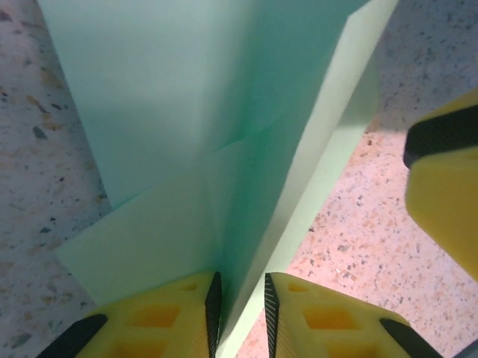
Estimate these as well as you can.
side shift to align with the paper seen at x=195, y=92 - left by 13 mm
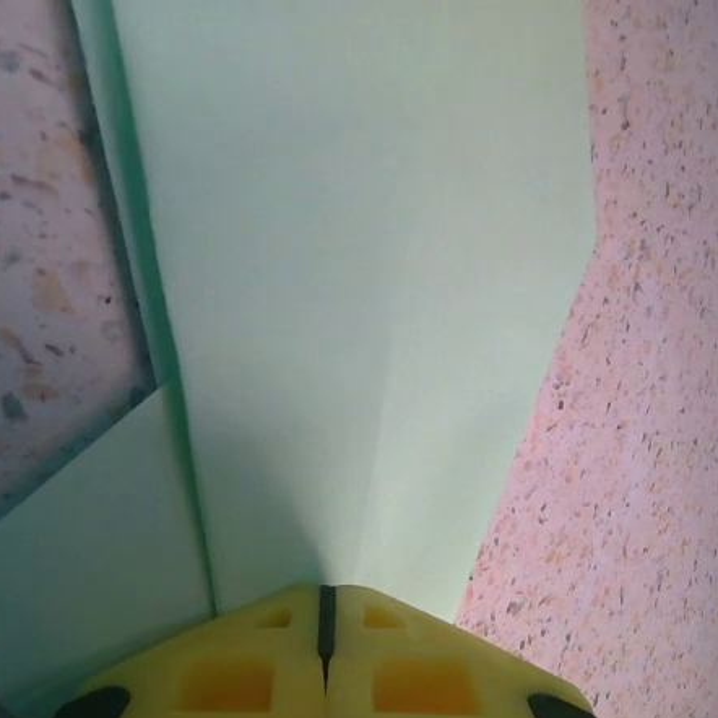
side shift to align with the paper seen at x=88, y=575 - left by 27 mm
